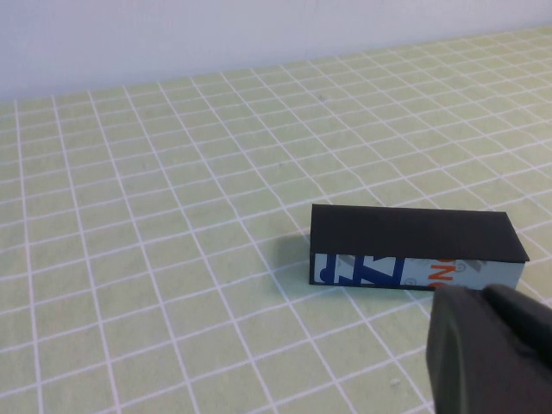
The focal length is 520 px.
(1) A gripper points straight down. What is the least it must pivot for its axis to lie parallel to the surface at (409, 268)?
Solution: around 4 deg
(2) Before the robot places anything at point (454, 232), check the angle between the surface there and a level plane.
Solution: around 1 deg
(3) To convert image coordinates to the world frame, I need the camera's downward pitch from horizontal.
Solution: around 37 deg
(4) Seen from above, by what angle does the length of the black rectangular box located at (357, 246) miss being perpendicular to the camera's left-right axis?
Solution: around 85 deg
